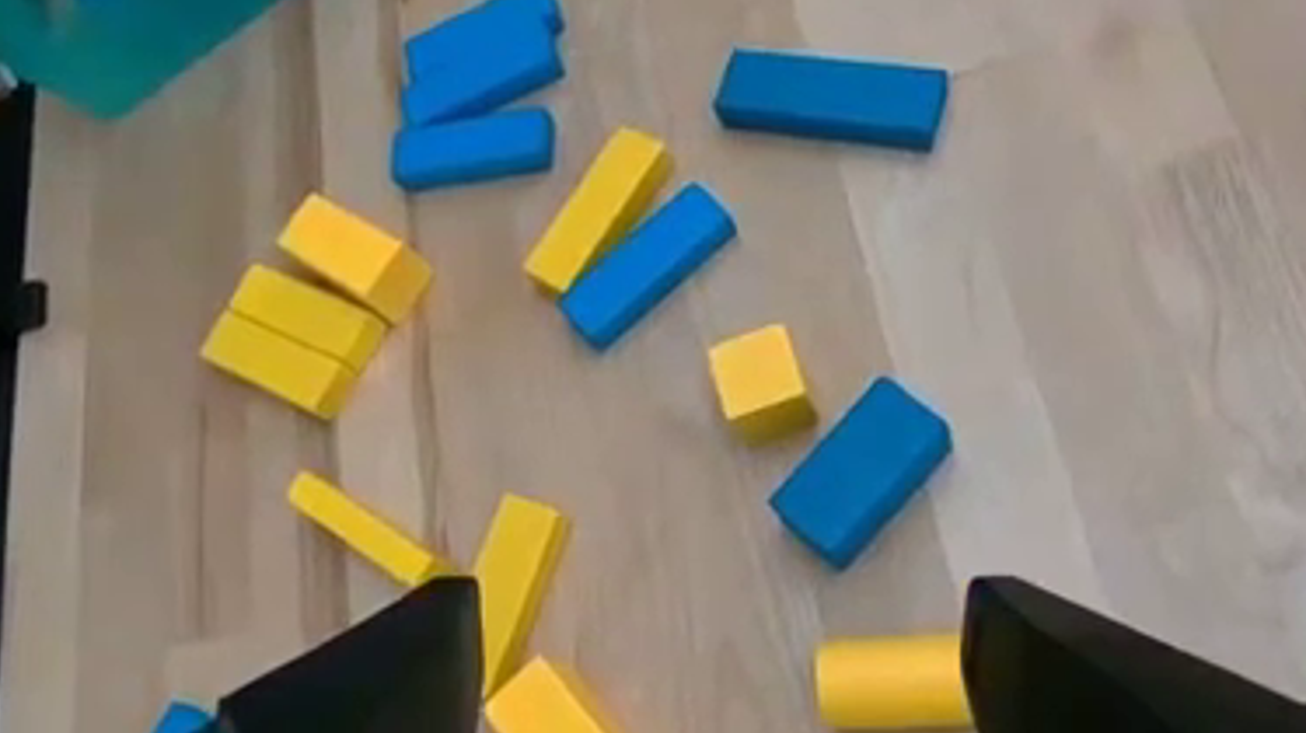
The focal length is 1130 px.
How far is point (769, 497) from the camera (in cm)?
41.8
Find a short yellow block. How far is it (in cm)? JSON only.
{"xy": [333, 242], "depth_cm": 49.2}
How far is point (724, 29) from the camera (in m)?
0.497
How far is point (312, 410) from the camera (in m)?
0.483
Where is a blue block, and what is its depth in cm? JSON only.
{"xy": [878, 455], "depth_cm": 38.3}
